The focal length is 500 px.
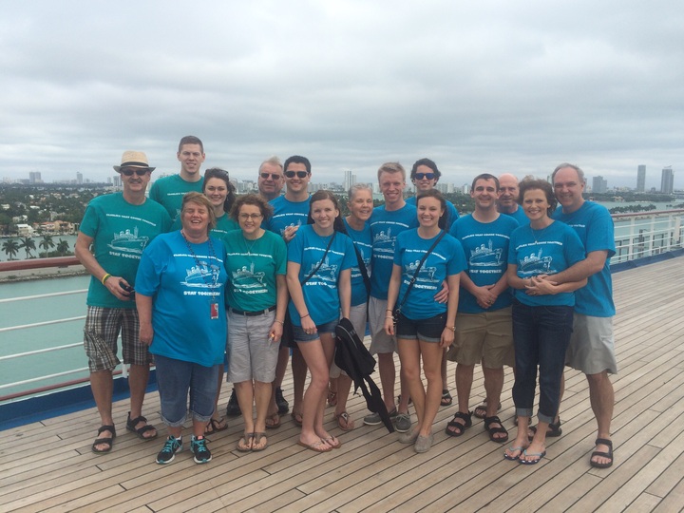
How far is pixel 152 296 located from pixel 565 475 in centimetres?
223

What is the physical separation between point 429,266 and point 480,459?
105 centimetres

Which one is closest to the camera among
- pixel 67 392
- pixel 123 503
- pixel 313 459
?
pixel 123 503

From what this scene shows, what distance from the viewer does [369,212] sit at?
112 inches

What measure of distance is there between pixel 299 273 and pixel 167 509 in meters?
1.25

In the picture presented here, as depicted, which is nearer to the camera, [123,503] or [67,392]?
[123,503]

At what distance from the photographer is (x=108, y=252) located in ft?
8.73

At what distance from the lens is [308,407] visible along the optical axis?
275cm

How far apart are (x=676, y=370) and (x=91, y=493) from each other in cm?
412

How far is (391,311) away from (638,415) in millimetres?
1783

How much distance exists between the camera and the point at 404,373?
108 inches

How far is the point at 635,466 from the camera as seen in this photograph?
251 cm

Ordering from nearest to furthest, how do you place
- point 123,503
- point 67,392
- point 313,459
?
point 123,503
point 313,459
point 67,392

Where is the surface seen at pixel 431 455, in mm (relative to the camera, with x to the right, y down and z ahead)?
(480, 1065, 2652)

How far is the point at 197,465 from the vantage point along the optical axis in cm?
255

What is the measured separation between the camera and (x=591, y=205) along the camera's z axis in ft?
8.36

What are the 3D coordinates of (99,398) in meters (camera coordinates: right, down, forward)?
(-1.36, 0.80, 2.78)

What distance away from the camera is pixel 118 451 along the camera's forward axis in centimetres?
269

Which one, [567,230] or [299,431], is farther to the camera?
[299,431]

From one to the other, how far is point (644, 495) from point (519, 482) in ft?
1.77

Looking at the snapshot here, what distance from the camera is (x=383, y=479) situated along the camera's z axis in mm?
2410

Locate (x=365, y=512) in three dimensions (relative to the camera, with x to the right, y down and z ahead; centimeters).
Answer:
(10, 110, 214)
